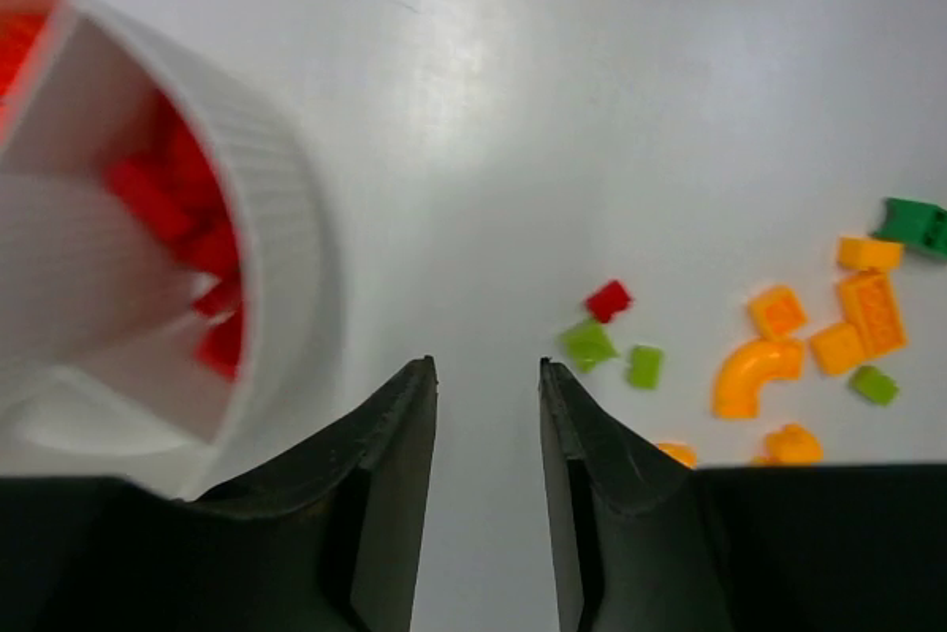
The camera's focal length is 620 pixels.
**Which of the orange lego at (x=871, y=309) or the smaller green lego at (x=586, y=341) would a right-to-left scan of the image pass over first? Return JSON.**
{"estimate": "the orange lego"}

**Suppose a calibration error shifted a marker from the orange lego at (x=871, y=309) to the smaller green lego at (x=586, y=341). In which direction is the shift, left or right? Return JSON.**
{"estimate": "left"}

